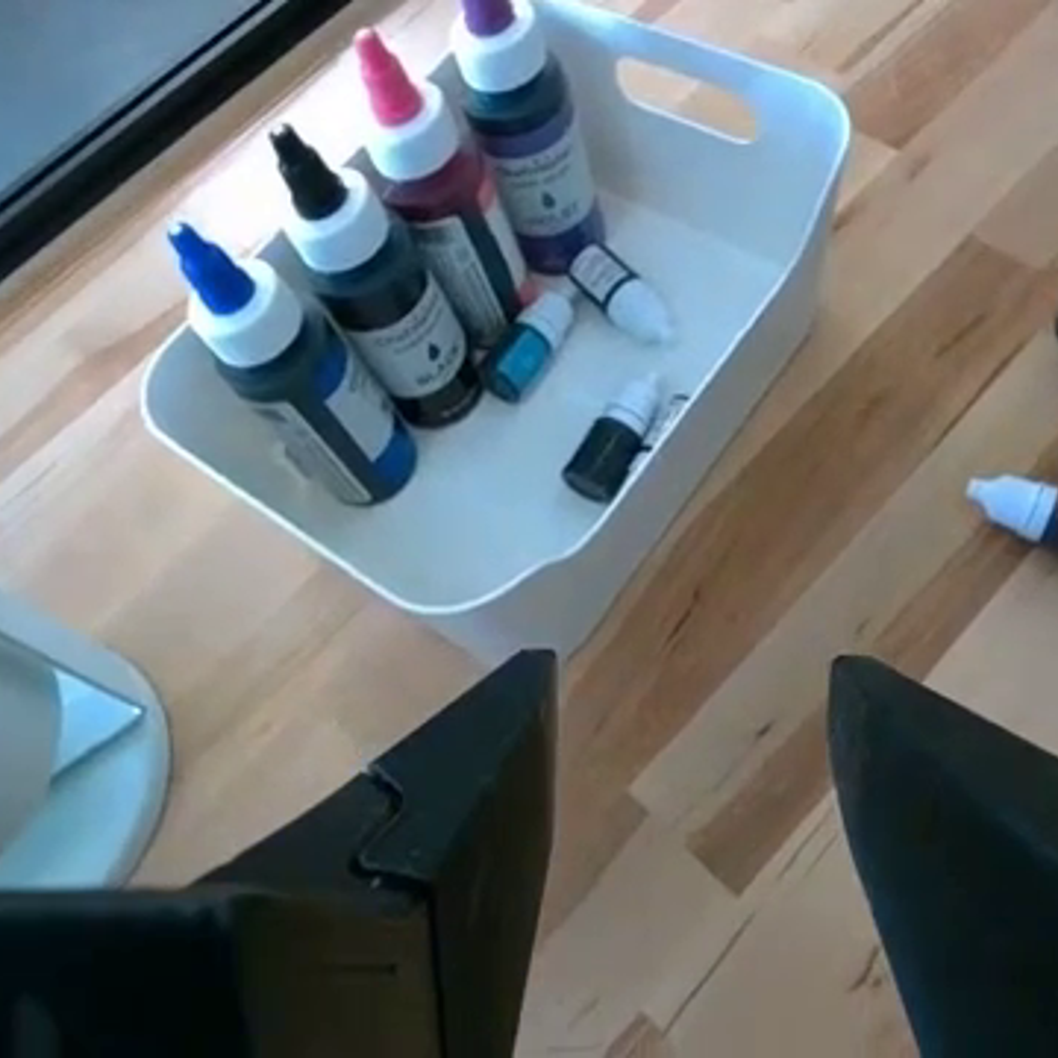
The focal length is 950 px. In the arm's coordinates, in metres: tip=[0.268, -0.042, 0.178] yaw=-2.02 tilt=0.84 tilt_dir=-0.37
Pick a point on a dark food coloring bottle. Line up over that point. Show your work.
Dark food coloring bottle: at (383, 298)
Going straight down, the gripper lands at: (717, 906)
Gap right in the picture ~ -0.094 m
Gap up in the picture ~ 0.168 m
Picture right, in the arm's axes = (cos(yaw), sin(yaw)) = (cos(-2.02), sin(-2.02)) = (-0.434, -0.901)
Picture up, in the arm's axes = (-sin(yaw), cos(yaw)) = (0.901, -0.434)
Move = gap right * picture right + gap up * picture up = -0.094 * (-0.434, -0.901) + 0.168 * (0.901, -0.434) = (0.192, 0.012) m
Target = tip + move = (0.268, -0.042) + (0.192, 0.012) = (0.460, -0.030) m
Length of the move = sqrt(0.192**2 + 0.012**2) = 0.192 m
Lined up to begin with (within 0.02 m)? 0.192 >= 0.02, so no
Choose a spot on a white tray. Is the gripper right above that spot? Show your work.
White tray: at (486, 548)
Going straight down, the gripper lands at: (717, 906)
Gap right in the picture ~ -0.074 m
Gap up in the picture ~ 0.116 m
Picture right, in the arm's axes = (cos(yaw), sin(yaw)) = (cos(-2.02), sin(-2.02)) = (-0.434, -0.901)
Picture up, in the arm's axes = (-sin(yaw), cos(yaw)) = (0.901, -0.434)
Move = gap right * picture right + gap up * picture up = -0.074 * (-0.434, -0.901) + 0.116 * (0.901, -0.434) = (0.137, 0.016) m
Target = tip + move = (0.268, -0.042) + (0.137, 0.016) = (0.405, -0.026) m
Length of the move = sqrt(0.137**2 + 0.016**2) = 0.138 m
Lined up (within 0.02 m)? 0.138 >= 0.02, so no
